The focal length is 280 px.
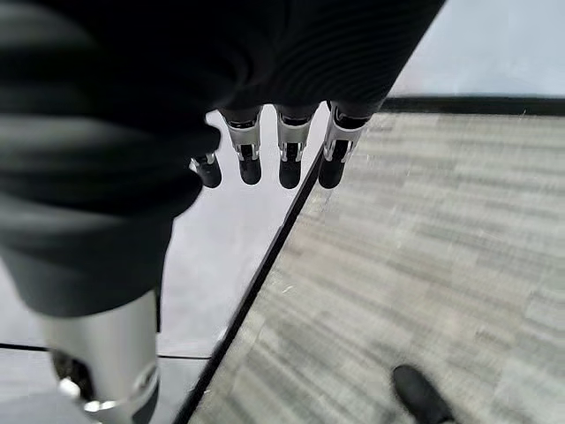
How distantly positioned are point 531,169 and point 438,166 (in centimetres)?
19.2

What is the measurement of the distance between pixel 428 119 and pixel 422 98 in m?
0.101

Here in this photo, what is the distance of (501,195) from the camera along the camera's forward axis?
25.80 inches

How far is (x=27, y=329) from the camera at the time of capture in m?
0.452

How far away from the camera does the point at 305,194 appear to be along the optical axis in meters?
0.846

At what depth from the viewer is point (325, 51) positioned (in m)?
0.072

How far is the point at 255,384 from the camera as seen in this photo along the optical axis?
2.508 feet

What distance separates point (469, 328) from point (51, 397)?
830 millimetres

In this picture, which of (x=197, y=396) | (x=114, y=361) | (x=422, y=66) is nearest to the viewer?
(x=114, y=361)

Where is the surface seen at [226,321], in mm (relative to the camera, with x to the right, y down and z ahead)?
(-119, 272, 785)

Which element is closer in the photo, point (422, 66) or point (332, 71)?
point (332, 71)

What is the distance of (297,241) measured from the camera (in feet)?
2.910

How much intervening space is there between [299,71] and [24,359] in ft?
2.053

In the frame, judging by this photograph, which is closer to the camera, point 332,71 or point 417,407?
point 332,71

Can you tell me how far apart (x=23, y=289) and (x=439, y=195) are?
836mm

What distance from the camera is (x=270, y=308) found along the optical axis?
83.6cm

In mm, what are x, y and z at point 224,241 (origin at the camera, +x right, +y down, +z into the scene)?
(-109, 40, 687)

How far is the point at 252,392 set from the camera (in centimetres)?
75.9

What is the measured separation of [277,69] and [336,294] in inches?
29.10

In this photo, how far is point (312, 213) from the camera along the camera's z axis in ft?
2.953

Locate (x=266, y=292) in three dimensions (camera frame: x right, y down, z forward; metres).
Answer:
(-0.008, 0.210, 0.866)

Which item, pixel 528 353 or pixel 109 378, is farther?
pixel 528 353

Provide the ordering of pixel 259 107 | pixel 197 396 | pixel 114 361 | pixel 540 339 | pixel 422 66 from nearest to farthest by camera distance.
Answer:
pixel 114 361 < pixel 259 107 < pixel 540 339 < pixel 422 66 < pixel 197 396
